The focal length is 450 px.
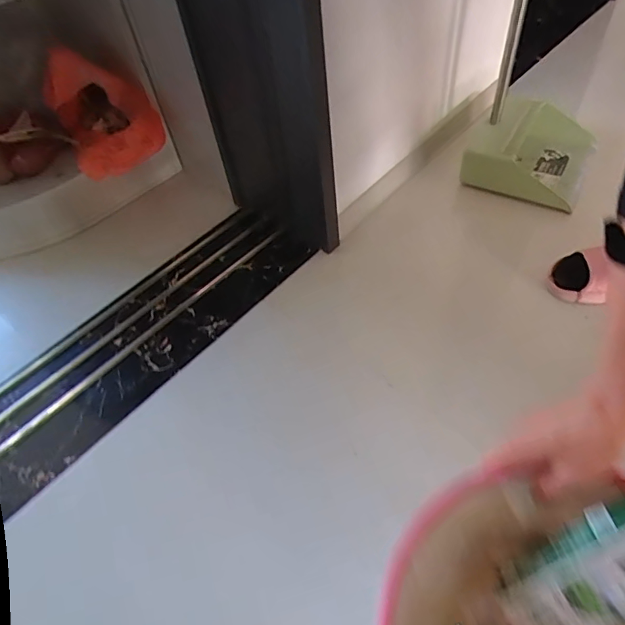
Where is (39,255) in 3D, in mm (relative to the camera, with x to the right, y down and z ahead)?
(-646, -135, 1068)

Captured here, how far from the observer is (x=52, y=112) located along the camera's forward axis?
982 mm

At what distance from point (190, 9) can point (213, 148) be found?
0.566m

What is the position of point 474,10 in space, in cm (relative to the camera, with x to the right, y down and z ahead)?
(33.6, -62.9, 93.0)

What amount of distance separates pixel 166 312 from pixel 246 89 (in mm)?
442

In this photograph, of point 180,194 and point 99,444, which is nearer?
point 99,444

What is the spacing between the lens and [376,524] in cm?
71.3

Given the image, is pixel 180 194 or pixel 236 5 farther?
pixel 180 194

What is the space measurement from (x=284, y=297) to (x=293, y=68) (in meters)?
0.428

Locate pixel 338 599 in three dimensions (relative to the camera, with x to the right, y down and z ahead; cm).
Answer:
(3.9, 42.8, 67.5)

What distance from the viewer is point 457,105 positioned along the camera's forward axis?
109.8 cm

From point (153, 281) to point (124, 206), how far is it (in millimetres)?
309

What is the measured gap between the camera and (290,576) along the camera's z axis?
2.277 ft

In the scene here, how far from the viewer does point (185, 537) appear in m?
0.701

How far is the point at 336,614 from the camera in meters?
0.665

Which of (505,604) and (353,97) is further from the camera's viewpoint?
(353,97)

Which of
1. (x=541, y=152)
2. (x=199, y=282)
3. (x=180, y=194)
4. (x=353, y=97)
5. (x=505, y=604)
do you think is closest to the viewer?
(x=505, y=604)

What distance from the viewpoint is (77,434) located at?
72.4 centimetres

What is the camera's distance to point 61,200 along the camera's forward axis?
100.3cm

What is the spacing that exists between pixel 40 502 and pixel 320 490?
0.413m

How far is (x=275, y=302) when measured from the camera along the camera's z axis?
33.81 inches

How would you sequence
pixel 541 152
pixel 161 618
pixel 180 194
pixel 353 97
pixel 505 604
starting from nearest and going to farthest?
pixel 505 604 → pixel 161 618 → pixel 353 97 → pixel 541 152 → pixel 180 194

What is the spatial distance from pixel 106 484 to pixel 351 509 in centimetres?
38.1
